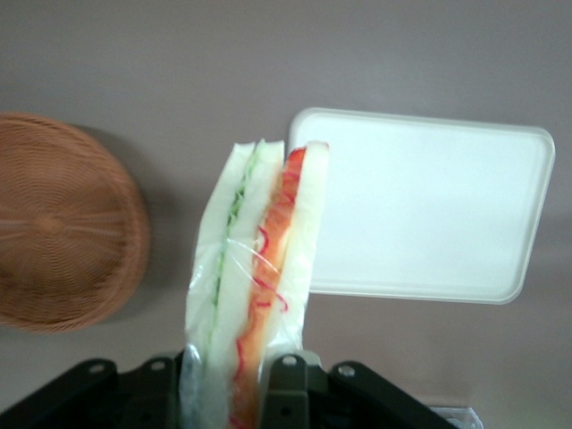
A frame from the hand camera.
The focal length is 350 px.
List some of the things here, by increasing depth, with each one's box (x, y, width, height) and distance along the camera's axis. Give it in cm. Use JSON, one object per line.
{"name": "brown wicker basket", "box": [0, 113, 149, 219], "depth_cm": 49.1}
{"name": "white plastic tray", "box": [290, 108, 265, 196], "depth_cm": 51.2}

